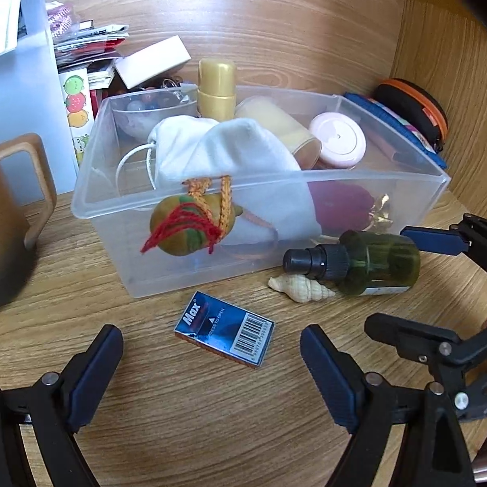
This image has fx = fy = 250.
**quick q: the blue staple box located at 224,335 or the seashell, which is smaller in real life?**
the seashell

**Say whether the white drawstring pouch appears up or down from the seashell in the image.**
up

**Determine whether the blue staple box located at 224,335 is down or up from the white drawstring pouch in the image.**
down

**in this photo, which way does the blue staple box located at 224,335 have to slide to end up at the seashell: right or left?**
right

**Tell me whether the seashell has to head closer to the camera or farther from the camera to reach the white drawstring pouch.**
closer

